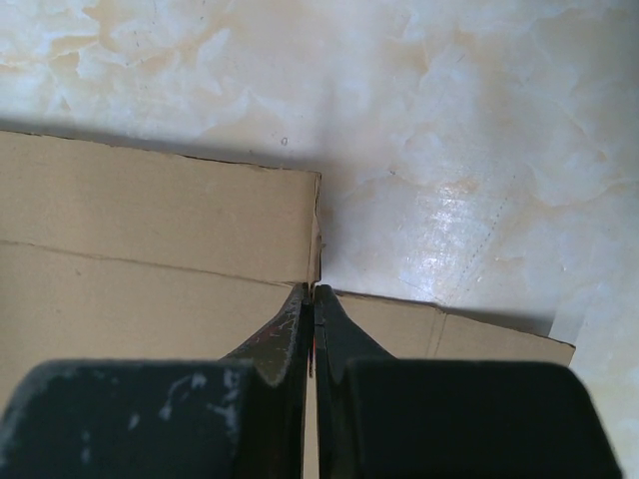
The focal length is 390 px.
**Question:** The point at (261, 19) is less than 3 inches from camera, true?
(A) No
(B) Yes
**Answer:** A

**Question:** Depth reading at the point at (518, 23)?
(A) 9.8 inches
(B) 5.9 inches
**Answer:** B

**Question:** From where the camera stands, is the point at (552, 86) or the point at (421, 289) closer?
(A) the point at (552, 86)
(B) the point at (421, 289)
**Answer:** A

